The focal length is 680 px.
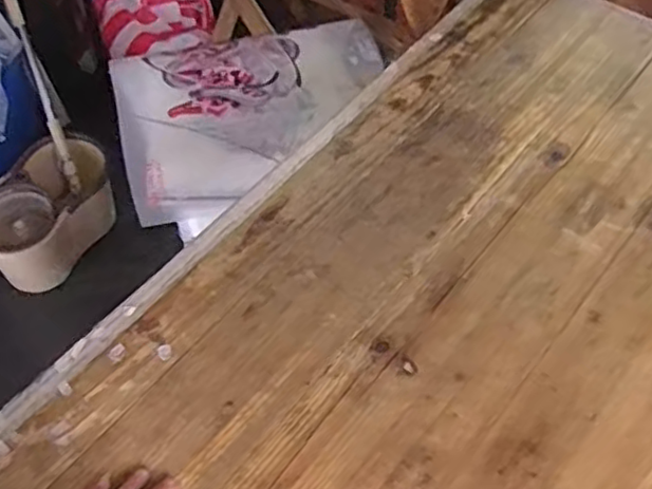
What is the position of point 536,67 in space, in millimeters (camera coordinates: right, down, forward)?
(305, -258, 1068)

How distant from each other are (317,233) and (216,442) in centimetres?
29.9

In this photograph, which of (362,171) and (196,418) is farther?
(362,171)

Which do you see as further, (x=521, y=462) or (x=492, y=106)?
(x=492, y=106)

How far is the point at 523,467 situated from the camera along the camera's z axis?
2.323ft

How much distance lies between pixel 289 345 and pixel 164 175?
606 millimetres

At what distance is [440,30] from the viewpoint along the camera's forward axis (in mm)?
1106

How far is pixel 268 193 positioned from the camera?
898 mm

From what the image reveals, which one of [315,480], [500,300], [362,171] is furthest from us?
[362,171]

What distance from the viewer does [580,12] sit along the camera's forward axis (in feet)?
3.759

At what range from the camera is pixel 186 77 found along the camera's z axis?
4.458 ft

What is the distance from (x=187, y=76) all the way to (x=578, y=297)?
879 mm

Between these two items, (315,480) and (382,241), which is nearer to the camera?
(315,480)

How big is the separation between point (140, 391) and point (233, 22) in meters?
1.412

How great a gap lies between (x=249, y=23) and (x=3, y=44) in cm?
75.3

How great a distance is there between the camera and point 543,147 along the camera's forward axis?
0.970 meters

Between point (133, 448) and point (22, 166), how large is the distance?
1.103m

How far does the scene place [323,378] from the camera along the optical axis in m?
0.750

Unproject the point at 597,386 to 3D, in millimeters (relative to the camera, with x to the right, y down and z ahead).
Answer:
(294, 157, 767)

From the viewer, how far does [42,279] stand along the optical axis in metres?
1.578

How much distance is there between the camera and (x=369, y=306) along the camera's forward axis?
80.8 centimetres

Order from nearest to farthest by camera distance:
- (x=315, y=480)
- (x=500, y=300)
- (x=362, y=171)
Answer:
(x=315, y=480) → (x=500, y=300) → (x=362, y=171)

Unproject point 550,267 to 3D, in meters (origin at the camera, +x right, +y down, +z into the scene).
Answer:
(0.267, 0.031, 0.853)
